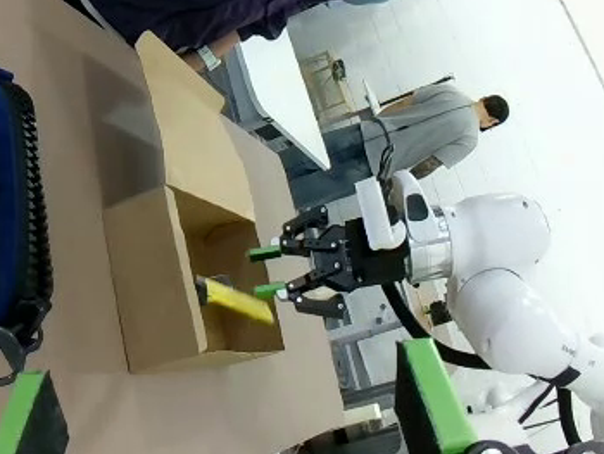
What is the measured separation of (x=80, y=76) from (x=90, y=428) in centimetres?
40.9

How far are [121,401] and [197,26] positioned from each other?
0.578 m

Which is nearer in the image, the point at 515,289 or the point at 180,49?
the point at 515,289

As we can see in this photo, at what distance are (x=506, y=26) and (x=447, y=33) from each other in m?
0.485

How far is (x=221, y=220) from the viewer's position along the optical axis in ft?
2.666

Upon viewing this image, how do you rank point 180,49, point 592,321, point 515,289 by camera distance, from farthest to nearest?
point 592,321, point 180,49, point 515,289

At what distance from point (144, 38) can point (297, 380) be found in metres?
0.634

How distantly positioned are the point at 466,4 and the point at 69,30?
4677 millimetres

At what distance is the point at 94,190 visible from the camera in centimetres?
65.7

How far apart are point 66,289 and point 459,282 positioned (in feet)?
1.440

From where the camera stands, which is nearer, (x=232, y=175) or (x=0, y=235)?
(x=0, y=235)

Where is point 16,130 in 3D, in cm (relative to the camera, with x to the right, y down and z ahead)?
(-20.1, -6.8, 40.6)

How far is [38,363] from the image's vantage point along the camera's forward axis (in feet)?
1.618

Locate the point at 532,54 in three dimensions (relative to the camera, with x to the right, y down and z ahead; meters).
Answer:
(1.802, -1.287, 4.478)

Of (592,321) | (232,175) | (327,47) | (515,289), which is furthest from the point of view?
(327,47)

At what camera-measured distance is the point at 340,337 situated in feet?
8.791

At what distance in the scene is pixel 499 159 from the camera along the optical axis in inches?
173.35

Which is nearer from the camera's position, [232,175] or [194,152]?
[194,152]

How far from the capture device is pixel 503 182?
171.74 inches

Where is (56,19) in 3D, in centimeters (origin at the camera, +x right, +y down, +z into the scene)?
(-29.0, -24.7, 67.6)

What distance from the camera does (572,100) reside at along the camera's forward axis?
4.290m

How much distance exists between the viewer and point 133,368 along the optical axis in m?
0.618

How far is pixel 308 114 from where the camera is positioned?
6.004ft
